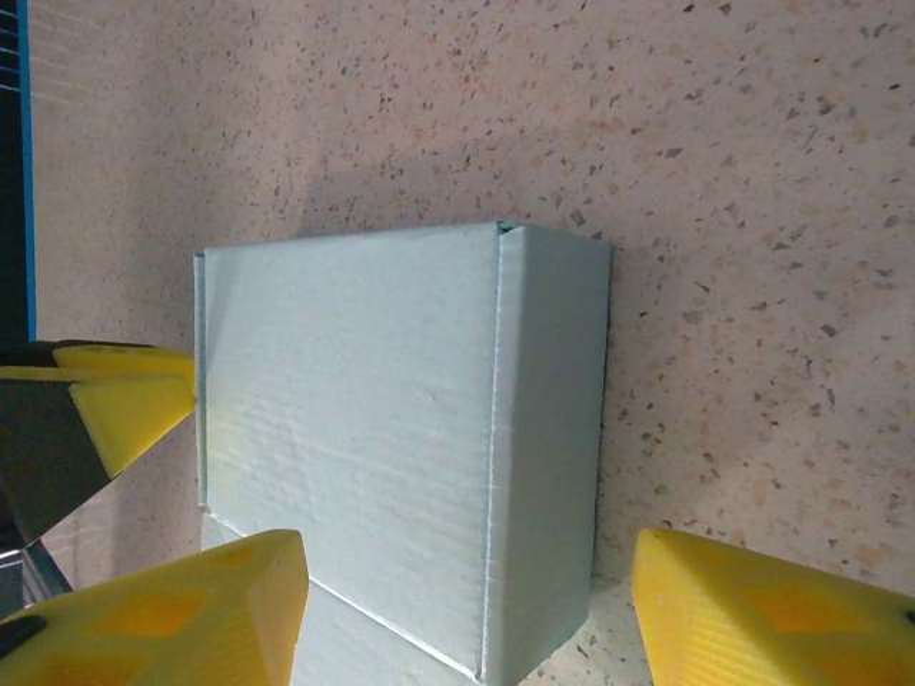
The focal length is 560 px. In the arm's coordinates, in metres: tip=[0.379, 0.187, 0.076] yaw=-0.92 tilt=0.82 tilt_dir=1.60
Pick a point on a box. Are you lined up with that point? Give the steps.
Box: at (402, 382)
Going straight down, the gripper lands at: (636, 480)
Gap right in the picture ≈ -0.041 m
Gap up in the picture ≈ 0.026 m
Picture right, in the arm's axes = (cos(yaw), sin(yaw)) = (cos(-0.92), sin(-0.92)) = (0.606, -0.796)
Picture up, in the arm's axes = (-sin(yaw), cos(yaw)) = (0.796, 0.606)
Move = gap right · picture right + gap up · picture up = -0.041 · (0.606, -0.796) + 0.026 · (0.796, 0.606) = (-0.004, 0.048) m
Goal = tip + move = (0.379, 0.187) + (-0.004, 0.048) = (0.375, 0.235) m
Distance to move = √((-0.004)² + 0.048²) = 0.048 m
Lined up (within 0.02 m)? 0.048 ≥ 0.02, so no
